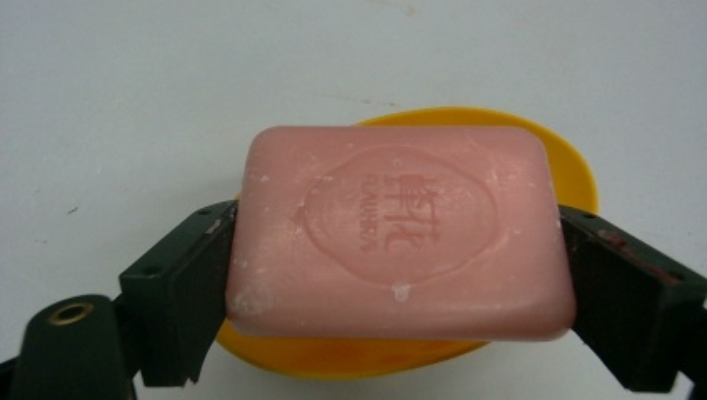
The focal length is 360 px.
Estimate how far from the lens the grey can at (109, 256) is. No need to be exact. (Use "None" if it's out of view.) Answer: None
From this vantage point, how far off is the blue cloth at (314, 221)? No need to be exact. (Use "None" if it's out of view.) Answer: None
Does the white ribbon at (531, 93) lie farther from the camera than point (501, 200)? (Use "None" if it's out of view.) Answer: None
